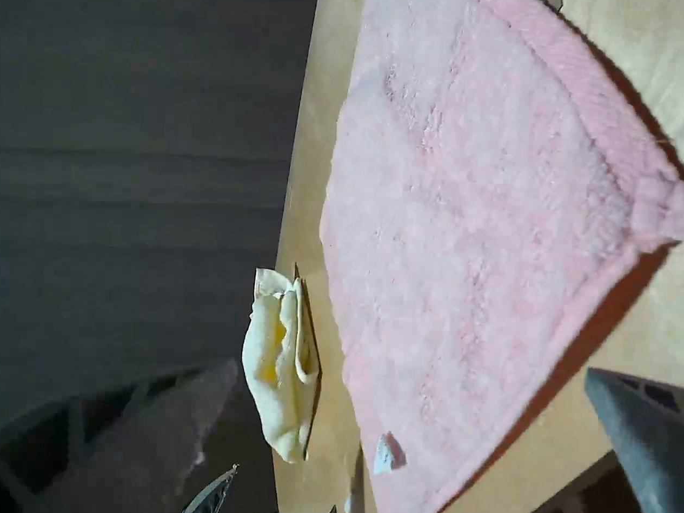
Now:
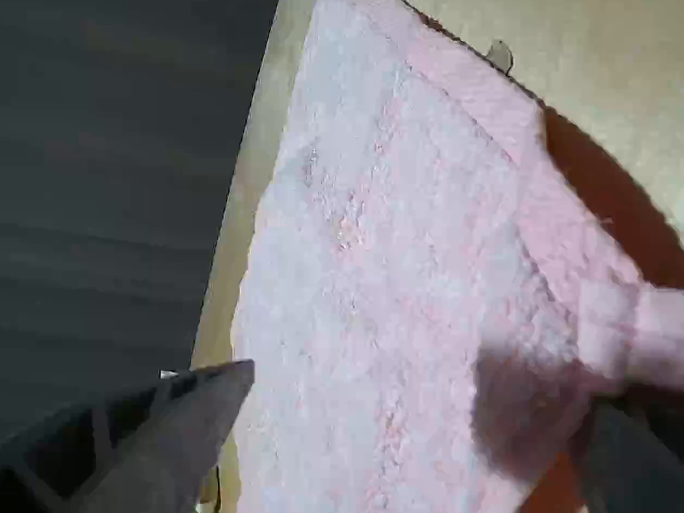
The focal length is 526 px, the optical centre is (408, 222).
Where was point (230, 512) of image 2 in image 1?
[334, 377]
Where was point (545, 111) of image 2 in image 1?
[588, 45]
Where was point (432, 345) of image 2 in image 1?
[506, 221]
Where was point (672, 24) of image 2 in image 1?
out of view
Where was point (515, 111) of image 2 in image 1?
[565, 43]
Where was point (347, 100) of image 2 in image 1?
[419, 24]
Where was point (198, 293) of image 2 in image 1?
[270, 199]
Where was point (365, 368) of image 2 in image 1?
[453, 244]
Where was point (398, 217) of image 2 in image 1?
[473, 125]
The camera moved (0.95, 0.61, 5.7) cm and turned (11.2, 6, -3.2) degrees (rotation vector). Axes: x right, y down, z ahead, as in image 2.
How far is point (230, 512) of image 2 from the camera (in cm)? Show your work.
Match in image 1: (334, 377)
Lens distortion: too large to triangulate
Depth by eye ≈ 42.2 cm
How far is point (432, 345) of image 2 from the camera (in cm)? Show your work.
Match in image 1: (506, 221)
Lens distortion: small
With the camera's turn undone = (506, 221) rotated by (-11.2, -6, 3.2) degrees = (448, 328)
Parallax in y = 328 − 345 = -17 px
Pixels from centre = 328 − 222 = 106 px
Depth = (focal length × move down − pixels from centre × move ahead) ÷ parallax = (526 × 0.61 − 106 × 5.7) ÷ (-17) = (320.86 − 604.2) ÷ (-17) = -283.34 ÷ (-17) = 16.7 cm
